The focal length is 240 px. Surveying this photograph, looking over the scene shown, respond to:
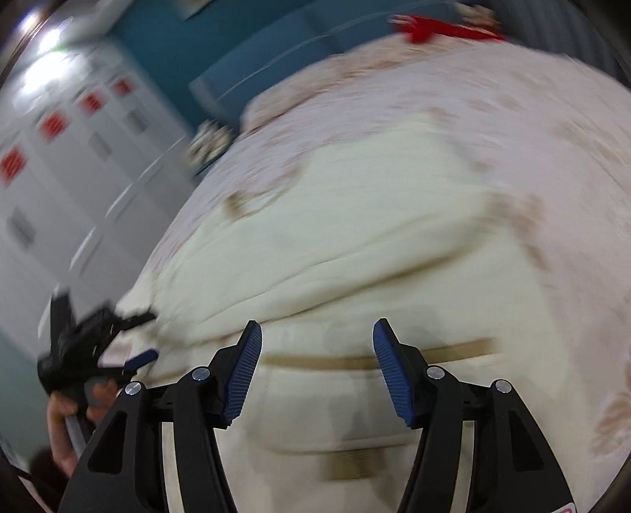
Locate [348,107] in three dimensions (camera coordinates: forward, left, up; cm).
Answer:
(58.0, -8.5, 44.3)

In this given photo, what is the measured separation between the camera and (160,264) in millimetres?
553

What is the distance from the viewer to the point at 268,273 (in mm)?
230

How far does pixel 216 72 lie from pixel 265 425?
6.457 feet

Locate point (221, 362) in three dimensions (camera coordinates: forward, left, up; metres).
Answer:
(0.084, 0.037, -0.037)

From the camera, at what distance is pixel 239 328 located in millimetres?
207

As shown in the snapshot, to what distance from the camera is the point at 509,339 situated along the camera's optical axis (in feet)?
0.288

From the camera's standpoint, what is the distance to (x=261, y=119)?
1132 mm

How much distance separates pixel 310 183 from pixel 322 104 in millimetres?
723

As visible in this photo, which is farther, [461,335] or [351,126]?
[351,126]

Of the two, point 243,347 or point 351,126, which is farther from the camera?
point 351,126

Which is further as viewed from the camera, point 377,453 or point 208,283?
point 208,283

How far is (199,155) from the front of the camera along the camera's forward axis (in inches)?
64.00

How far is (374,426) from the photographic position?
9.6 cm

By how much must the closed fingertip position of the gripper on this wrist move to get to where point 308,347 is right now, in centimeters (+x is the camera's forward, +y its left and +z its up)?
(2.3, 0.7, -1.7)

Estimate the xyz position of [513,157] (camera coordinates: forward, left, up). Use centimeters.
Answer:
(17.8, -20.9, 11.5)

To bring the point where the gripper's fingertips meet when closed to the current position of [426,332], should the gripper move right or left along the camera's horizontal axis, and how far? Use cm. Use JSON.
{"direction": "right", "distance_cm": 5.7}

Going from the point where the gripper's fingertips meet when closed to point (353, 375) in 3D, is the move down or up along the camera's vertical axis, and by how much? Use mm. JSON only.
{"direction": "down", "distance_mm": 24}

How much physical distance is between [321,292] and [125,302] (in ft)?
1.876

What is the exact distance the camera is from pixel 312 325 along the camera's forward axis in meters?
0.163

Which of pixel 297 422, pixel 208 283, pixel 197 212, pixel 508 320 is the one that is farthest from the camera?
pixel 197 212

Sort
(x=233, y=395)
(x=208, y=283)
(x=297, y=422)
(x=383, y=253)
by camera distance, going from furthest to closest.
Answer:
(x=208, y=283)
(x=383, y=253)
(x=297, y=422)
(x=233, y=395)

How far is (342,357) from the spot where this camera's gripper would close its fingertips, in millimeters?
22

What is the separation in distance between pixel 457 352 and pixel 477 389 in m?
0.038

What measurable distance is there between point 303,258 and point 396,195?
9.8 centimetres

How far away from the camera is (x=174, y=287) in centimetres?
33.5

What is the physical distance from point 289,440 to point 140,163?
6.085 ft
